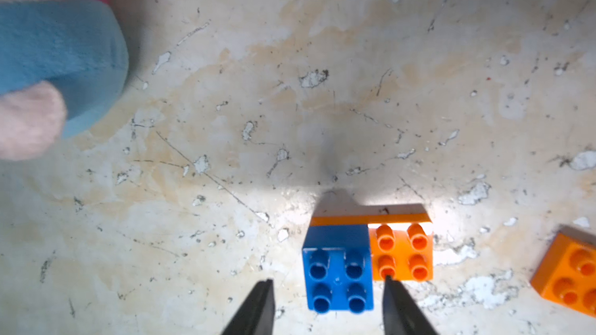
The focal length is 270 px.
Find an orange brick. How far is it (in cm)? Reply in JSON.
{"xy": [582, 276], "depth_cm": 12.8}
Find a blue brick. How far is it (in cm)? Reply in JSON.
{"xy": [346, 276], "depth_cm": 10.9}
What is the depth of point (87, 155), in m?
0.153
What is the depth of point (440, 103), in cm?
13.0
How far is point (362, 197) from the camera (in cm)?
14.3
